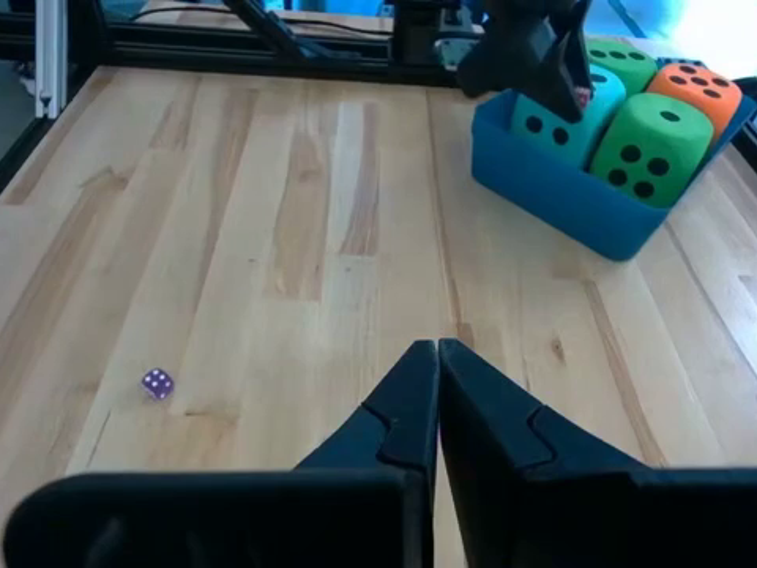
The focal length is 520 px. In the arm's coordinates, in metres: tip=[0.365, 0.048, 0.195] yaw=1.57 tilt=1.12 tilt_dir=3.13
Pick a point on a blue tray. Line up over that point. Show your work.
Blue tray: pixel (578, 204)
Where the gripper would land: below the image
Error right in the image ≈ 0.143 m
Error up in the image ≈ 0.279 m
Image right, in the arm's axes = (cos(yaw), sin(yaw)) = (cos(1.57), sin(1.57)) = (0.001, 1.000)
Image up, in the arm's axes = (-sin(yaw), cos(yaw)) = (-1.000, 0.001)
Move = error right * image right + error up * image up = 0.143 * (0.001, 1.000) + 0.279 * (-1.000, 0.001) = (-0.279, 0.143) m
Goal = tip + move = (0.365, 0.048) + (-0.279, 0.143) = (0.086, 0.191) m
Distance to move = sqrt((-0.279)^2 + 0.143^2) = 0.314 m
Lined up already (within 0.02 m)? 0.314 >= 0.02, so no
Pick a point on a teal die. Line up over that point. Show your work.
Teal die: pixel (563, 139)
Where the gripper would land: below the image
Error right in the image ≈ 0.145 m
Error up in the image ≈ 0.359 m
Image right, in the arm's axes = (cos(yaw), sin(yaw)) = (cos(1.57), sin(1.57)) = (0.001, 1.000)
Image up, in the arm's axes = (-sin(yaw), cos(yaw)) = (-1.000, 0.001)
Move = error right * image right + error up * image up = 0.145 * (0.001, 1.000) + 0.359 * (-1.000, 0.001) = (-0.359, 0.145) m
Goal = tip + move = (0.365, 0.048) + (-0.359, 0.145) = (0.006, 0.193) m
Distance to move = sqrt((-0.359)^2 + 0.145^2) = 0.387 m
Lined up already (within 0.02 m)? 0.387 >= 0.02, so no
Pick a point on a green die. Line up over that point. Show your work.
Green die: pixel (655, 144)
Where the gripper would land: below the image
Error right in the image ≈ 0.207 m
Error up in the image ≈ 0.316 m
Image right, in the arm's axes = (cos(yaw), sin(yaw)) = (cos(1.57), sin(1.57)) = (0.001, 1.000)
Image up, in the arm's axes = (-sin(yaw), cos(yaw)) = (-1.000, 0.001)
Move = error right * image right + error up * image up = 0.207 * (0.001, 1.000) + 0.316 * (-1.000, 0.001) = (-0.316, 0.207) m
Goal = tip + move = (0.365, 0.048) + (-0.316, 0.207) = (0.049, 0.255) m
Distance to move = sqrt((-0.316)^2 + 0.207^2) = 0.378 m
Lined up already (within 0.02 m)? 0.378 >= 0.02, so no
